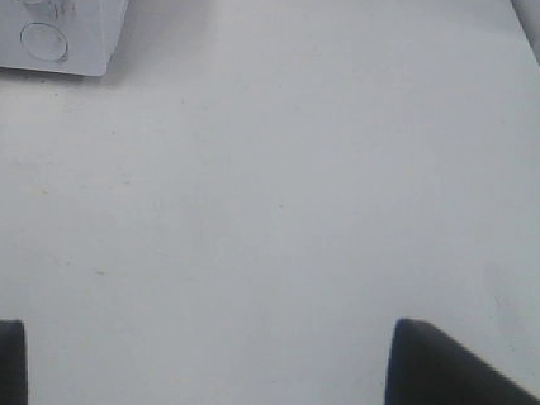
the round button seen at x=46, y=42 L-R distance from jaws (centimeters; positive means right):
-11.9
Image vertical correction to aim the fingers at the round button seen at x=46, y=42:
up
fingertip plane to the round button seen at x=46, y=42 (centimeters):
40.6
